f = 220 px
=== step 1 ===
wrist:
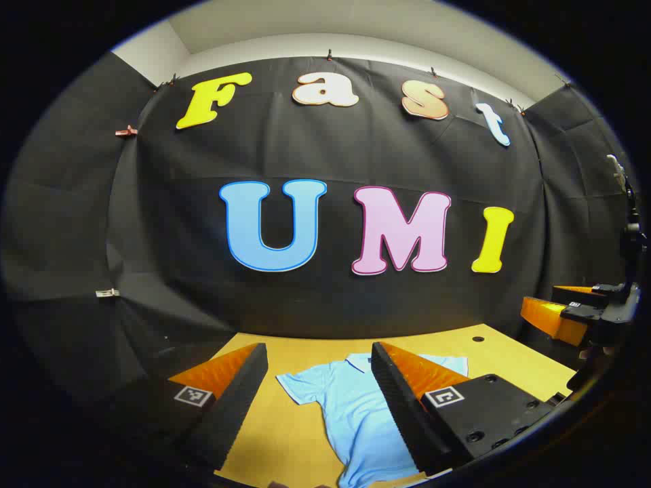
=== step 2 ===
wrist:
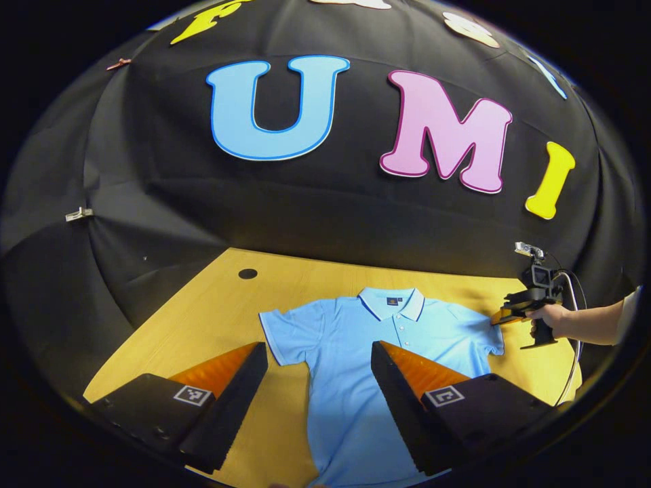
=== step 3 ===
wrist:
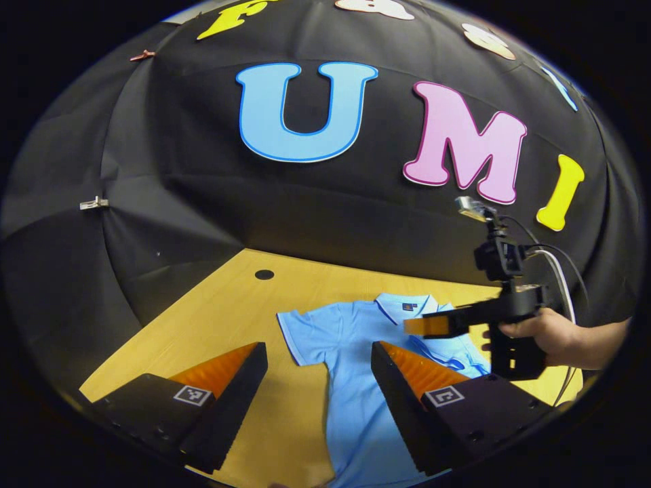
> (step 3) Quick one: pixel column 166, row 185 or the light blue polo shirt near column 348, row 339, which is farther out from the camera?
Pixel column 166, row 185 is the farther one.
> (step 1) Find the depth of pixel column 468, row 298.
The depth is 72.2 centimeters.
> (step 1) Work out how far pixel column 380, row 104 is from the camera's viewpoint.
Around 65.0 centimeters.
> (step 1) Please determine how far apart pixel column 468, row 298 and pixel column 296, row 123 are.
It's about 98.8 centimeters.
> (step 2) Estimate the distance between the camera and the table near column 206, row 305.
Its depth is about 41.6 centimeters.
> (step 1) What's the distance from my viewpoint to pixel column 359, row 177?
Its depth is about 66.1 centimeters.
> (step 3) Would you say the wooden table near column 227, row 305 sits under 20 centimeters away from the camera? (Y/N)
N
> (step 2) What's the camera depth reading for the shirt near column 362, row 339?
36.6 centimeters.
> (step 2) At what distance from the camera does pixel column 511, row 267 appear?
Around 56.0 centimeters.
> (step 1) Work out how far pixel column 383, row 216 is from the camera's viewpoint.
That's 67.0 centimeters.
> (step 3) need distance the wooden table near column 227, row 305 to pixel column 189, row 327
About 10.5 centimeters, straight-line.
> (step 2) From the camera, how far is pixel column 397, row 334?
Looks like 37.7 centimeters.
